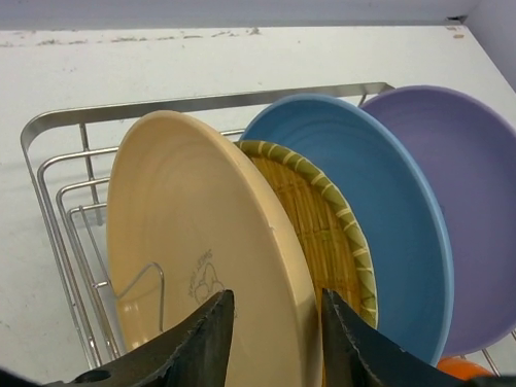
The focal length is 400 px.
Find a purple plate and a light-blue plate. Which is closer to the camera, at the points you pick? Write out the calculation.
Purple plate: at (482, 174), depth ≈ 26.2 cm
Light-blue plate: at (384, 185), depth ≈ 21.3 cm
Depths: 21.3 < 26.2
Closer to the camera: light-blue plate
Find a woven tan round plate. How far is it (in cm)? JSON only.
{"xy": [334, 244], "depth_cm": 20.7}
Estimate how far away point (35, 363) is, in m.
0.271
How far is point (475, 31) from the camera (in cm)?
75.5
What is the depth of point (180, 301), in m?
0.247
